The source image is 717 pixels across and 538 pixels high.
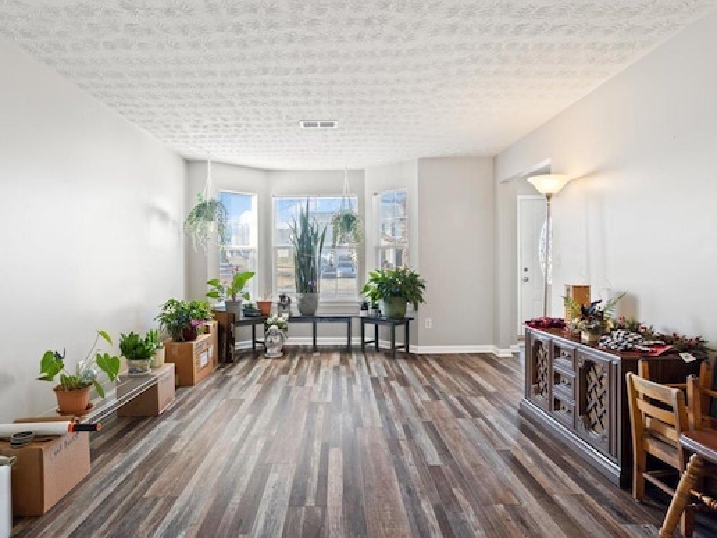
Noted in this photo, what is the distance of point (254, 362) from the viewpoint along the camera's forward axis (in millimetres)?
5125

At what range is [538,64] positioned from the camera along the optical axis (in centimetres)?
289

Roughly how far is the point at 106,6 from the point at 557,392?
3.68 m

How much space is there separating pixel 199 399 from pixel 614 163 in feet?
12.9

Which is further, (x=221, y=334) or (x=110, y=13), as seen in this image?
(x=221, y=334)

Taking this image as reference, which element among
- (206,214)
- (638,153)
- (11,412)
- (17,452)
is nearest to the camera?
(17,452)

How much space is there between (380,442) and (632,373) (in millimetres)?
1577

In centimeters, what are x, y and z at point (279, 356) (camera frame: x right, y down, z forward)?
(-105, 115, 539)

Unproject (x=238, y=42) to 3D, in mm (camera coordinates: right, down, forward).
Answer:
(-742, -1390, 2453)

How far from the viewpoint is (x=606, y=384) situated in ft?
8.33

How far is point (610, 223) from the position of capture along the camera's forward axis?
3229 millimetres

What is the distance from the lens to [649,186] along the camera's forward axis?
9.29 feet

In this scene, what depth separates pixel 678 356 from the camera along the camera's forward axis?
241cm

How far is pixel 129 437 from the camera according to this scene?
9.54 ft

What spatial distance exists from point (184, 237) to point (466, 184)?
3.78 meters

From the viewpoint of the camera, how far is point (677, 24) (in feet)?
8.08

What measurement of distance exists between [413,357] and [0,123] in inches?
181

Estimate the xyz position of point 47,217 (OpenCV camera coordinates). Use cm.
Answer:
(-215, -35, 269)

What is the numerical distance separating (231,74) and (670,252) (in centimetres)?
311

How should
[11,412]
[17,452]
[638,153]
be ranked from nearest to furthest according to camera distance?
[17,452]
[11,412]
[638,153]

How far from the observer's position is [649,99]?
110 inches

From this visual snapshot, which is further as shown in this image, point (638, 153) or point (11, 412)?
point (638, 153)

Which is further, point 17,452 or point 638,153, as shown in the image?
point 638,153
